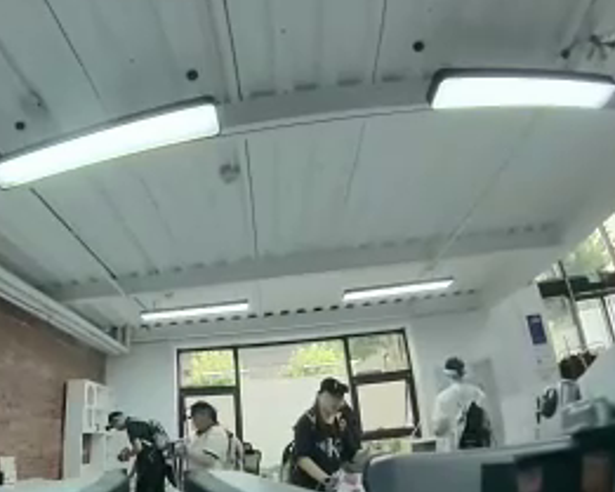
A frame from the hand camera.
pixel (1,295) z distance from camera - 2.59 metres
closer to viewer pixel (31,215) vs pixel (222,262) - Pixel (31,215)
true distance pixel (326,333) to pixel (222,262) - 2.46 metres
